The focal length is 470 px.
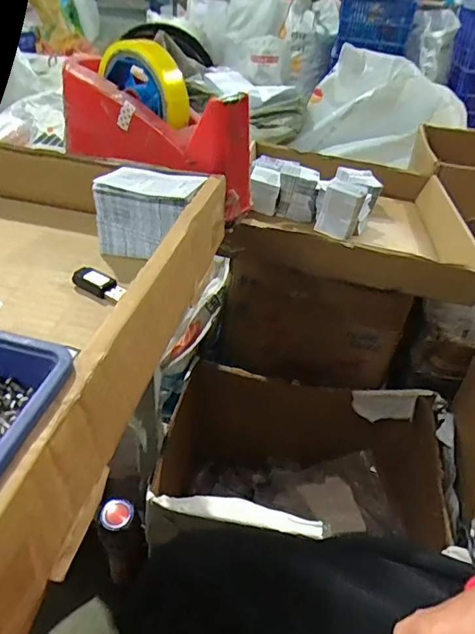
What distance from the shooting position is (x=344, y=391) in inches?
31.01

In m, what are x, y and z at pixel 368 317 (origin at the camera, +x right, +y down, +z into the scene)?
(0.210, 0.001, 0.753)

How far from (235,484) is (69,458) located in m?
0.817

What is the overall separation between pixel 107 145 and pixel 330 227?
0.418 m

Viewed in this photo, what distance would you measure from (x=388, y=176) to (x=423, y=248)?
8.35 inches

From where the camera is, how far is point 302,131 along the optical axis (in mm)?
1287

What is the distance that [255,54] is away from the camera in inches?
92.18

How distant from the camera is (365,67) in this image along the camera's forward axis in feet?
3.920

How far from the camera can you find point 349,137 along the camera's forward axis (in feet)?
4.555

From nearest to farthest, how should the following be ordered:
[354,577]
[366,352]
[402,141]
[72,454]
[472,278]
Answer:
1. [72,454]
2. [354,577]
3. [472,278]
4. [366,352]
5. [402,141]

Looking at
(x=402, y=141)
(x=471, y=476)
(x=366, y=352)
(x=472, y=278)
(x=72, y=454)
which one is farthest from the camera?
(x=402, y=141)

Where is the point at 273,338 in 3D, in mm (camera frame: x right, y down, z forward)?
(63, 39, 837)

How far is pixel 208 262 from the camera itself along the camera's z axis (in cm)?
36.4

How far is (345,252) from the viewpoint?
1.994 feet

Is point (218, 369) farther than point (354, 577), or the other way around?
point (218, 369)

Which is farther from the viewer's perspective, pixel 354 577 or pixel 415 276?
pixel 415 276

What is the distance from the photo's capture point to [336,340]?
795 mm

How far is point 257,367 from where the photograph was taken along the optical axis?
0.879 metres

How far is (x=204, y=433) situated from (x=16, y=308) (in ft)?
2.120

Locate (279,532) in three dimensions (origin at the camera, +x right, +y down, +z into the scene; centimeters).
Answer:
(5.2, 27.2, 59.5)

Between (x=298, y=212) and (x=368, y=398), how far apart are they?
1.094 feet

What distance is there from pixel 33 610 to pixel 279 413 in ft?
2.293

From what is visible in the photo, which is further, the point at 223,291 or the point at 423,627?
the point at 223,291
